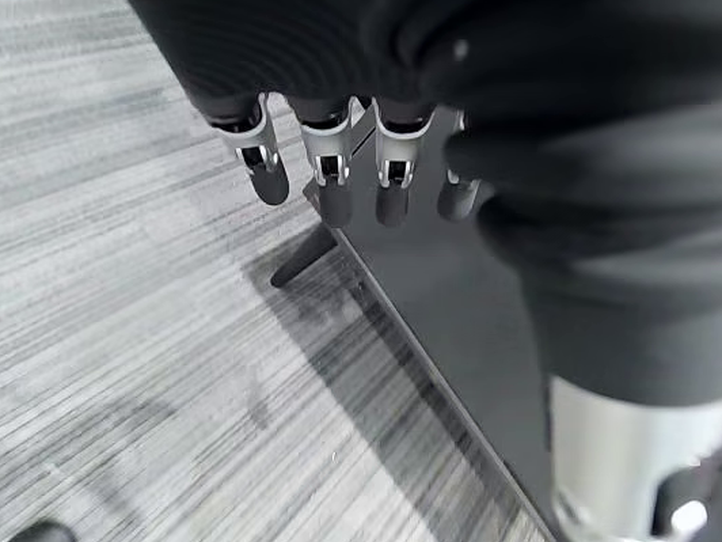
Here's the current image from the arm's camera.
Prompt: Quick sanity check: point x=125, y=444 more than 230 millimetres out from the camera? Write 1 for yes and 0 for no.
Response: 1

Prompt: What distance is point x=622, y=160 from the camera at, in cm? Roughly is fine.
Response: 6 centimetres

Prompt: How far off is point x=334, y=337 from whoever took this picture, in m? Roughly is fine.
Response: 0.69 metres

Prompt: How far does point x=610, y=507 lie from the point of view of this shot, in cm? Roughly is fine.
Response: 9 centimetres

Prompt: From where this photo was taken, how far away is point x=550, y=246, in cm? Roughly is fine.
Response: 7 centimetres

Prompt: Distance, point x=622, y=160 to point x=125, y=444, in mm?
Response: 587 millimetres

